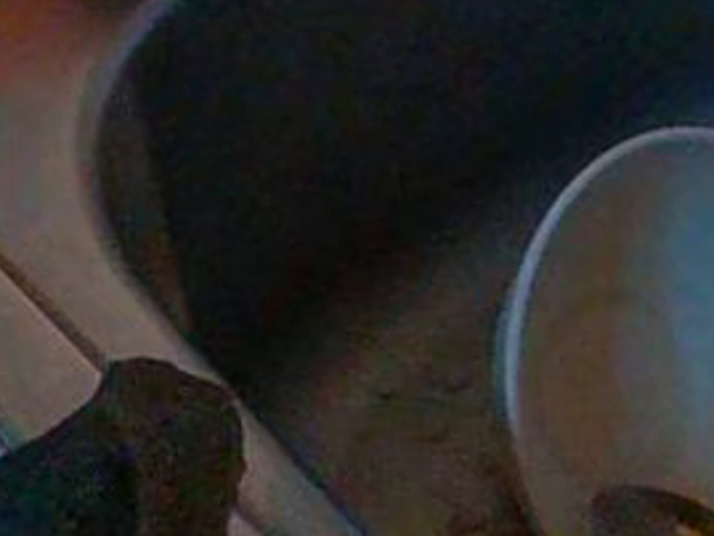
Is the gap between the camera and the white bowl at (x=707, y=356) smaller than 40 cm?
Yes.
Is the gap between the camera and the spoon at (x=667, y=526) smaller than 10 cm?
No.
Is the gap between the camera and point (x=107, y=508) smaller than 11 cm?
Yes.
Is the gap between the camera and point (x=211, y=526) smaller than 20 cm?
Yes.
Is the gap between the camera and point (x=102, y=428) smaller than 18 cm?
Yes.
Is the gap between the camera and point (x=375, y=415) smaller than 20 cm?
No.
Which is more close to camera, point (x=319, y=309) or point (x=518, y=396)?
Point (x=518, y=396).
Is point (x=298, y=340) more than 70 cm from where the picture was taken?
No.
